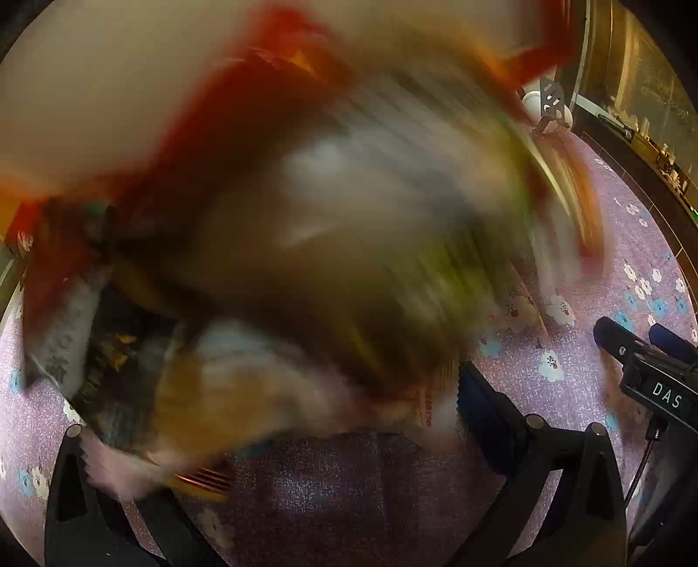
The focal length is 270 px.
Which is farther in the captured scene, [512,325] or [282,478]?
[512,325]

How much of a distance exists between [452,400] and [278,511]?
8.6 cm

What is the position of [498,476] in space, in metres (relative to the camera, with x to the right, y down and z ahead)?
(0.069, 0.081, 0.077)

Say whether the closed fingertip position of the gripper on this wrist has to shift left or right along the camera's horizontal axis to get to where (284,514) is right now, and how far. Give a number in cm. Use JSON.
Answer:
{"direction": "left", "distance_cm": 1.9}

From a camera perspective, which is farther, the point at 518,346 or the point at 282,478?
the point at 518,346

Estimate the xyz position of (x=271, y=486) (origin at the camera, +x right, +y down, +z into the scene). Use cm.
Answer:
(-2.5, 7.8, 8.1)

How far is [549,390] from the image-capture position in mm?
97

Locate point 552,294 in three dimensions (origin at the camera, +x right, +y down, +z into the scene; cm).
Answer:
(13.9, 0.5, 13.2)

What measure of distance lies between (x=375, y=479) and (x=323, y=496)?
2.1cm

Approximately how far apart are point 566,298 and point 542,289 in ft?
0.076

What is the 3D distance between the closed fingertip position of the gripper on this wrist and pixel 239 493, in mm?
80

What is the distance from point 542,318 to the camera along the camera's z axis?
12.2 centimetres

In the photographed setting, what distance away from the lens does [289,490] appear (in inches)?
3.17

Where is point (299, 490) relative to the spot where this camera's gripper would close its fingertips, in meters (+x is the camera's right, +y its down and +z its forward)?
(-0.014, 0.044, -0.050)

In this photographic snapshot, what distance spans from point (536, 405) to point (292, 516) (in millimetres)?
120

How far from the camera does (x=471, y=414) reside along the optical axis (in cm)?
9.5

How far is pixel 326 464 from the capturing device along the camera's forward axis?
8.8 cm

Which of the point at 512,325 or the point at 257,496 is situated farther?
the point at 512,325

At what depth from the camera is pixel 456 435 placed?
92 millimetres

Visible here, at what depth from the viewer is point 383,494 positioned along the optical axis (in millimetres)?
79

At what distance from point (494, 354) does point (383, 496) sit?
83 mm

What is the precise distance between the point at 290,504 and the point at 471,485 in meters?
0.073

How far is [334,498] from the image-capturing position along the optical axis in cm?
7.9

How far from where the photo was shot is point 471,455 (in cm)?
8.6
